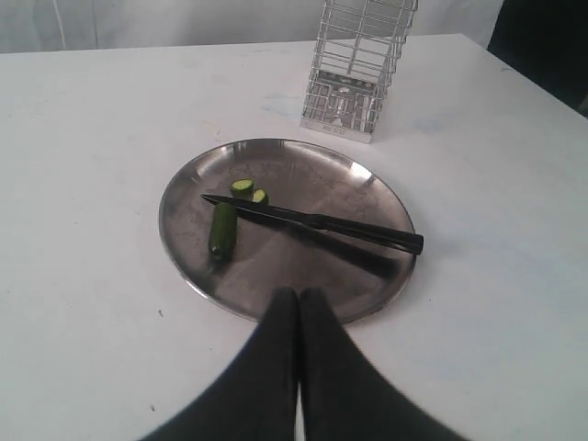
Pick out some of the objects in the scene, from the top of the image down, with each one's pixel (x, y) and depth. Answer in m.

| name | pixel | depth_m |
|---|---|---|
| white wire rack | [359, 43] | 0.848 |
| cucumber slice | [243, 188] | 0.481 |
| cucumber slice | [259, 196] | 0.481 |
| green cucumber | [222, 233] | 0.420 |
| black knife | [408, 242] | 0.437 |
| round metal tray | [357, 277] | 0.430 |

